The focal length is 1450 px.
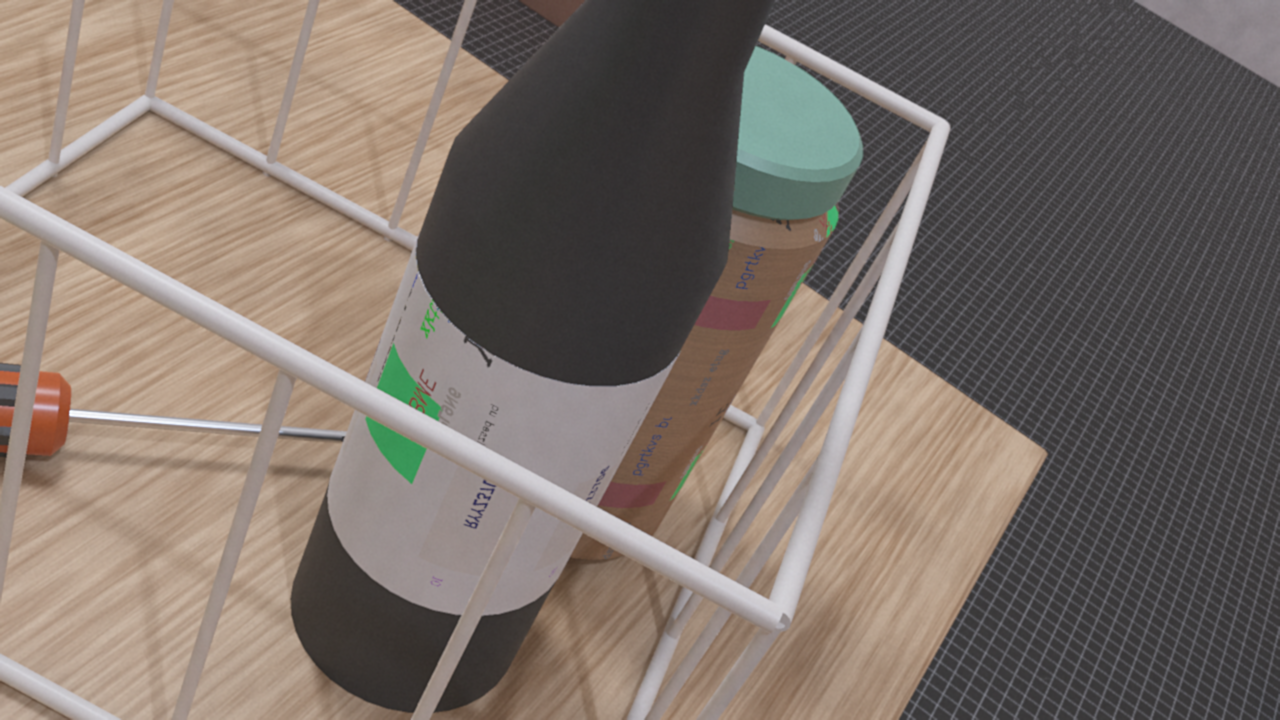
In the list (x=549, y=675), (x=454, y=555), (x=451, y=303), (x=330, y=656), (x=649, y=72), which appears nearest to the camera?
(x=649, y=72)

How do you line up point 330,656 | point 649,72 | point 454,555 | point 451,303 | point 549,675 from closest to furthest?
point 649,72 → point 451,303 → point 454,555 → point 330,656 → point 549,675

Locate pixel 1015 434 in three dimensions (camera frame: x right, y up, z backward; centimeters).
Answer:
(14.0, -2.8, -54.1)

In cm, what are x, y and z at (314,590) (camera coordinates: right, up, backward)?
(-7.8, -5.5, -34.7)

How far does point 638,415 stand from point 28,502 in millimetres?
160

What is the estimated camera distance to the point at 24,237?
42.2cm

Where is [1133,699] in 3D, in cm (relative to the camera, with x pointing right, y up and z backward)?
(51.2, -35.2, -150.7)

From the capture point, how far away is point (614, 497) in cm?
38.8

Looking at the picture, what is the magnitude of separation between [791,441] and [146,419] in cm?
16.5

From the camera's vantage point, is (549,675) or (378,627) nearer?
(378,627)

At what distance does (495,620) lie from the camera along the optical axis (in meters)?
0.336

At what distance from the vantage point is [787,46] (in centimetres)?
40.5

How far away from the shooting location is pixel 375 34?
0.576 m

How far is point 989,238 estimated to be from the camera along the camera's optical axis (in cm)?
212.6

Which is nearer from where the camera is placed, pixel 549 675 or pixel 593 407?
pixel 593 407

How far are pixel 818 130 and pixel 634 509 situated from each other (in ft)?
0.381

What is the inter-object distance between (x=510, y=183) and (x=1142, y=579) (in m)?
1.545

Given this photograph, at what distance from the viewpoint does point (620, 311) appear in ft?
0.898

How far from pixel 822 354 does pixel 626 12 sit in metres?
0.162

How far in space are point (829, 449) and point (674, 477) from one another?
12.0 cm

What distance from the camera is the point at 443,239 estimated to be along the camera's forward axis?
0.923 ft

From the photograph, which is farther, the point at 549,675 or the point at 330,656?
the point at 549,675

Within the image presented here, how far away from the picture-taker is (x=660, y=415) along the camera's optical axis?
1.210 ft
